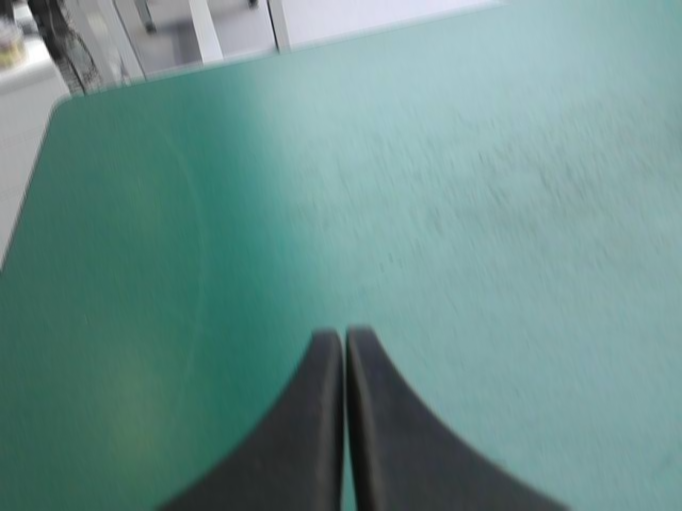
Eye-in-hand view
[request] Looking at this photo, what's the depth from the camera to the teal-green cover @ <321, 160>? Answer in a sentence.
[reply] Seen from the camera, the teal-green cover @ <321, 160> lies at a depth of 570 mm.
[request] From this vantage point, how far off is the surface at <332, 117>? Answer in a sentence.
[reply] Relative to the camera, the surface at <332, 117> sits at a depth of 621 mm.
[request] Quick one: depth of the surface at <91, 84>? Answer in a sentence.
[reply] From the viewpoint of this photo, the surface at <91, 84> is 1966 mm away.
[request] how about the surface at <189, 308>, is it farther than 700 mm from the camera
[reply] No.
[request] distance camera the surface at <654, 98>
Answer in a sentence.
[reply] In camera coordinates, the surface at <654, 98> has a depth of 568 mm.
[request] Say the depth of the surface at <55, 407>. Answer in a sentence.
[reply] Judging by eye, the surface at <55, 407> is 406 mm from the camera.
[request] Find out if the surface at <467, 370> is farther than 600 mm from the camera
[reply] No.
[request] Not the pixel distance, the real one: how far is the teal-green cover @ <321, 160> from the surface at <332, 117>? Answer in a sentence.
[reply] The straight-line distance between the teal-green cover @ <321, 160> and the surface at <332, 117> is 78 mm.
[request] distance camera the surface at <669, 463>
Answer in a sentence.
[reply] The image puts the surface at <669, 463> at a depth of 325 mm.
